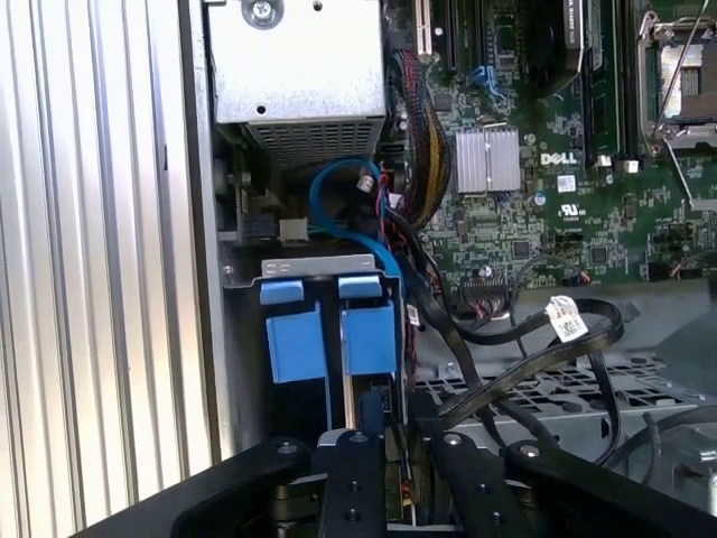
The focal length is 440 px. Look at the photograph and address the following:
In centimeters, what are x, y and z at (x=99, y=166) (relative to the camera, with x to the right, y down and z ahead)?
(-18.7, -7.8, 31.6)

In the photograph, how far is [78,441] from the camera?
0.33 meters

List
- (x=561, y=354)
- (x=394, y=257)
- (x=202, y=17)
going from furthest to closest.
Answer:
(x=394, y=257)
(x=561, y=354)
(x=202, y=17)

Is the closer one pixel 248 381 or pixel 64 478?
pixel 248 381

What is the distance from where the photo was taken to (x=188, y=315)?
0.33 metres

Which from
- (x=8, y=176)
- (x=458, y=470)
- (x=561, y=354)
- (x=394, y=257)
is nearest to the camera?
(x=458, y=470)

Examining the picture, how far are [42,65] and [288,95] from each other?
0.860 feet

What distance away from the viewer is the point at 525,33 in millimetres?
299

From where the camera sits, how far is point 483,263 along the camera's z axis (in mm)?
313

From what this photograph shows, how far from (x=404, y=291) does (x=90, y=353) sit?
0.813ft

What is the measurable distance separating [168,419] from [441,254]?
23.5cm

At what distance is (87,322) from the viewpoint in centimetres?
32.1

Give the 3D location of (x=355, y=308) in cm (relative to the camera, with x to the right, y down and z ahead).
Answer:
(-0.2, 1.4, 17.6)

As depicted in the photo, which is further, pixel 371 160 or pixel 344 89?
pixel 371 160

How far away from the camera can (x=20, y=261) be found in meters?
0.32

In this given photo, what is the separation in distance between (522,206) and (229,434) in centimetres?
24.6

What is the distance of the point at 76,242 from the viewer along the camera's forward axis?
317 millimetres

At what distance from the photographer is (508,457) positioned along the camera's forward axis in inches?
4.12

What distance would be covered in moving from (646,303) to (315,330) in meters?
0.28

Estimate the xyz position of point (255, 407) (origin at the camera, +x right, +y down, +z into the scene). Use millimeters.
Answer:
(-52, 67, 221)

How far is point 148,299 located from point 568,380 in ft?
0.99

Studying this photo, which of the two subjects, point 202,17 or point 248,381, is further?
point 248,381

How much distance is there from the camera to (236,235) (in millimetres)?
181
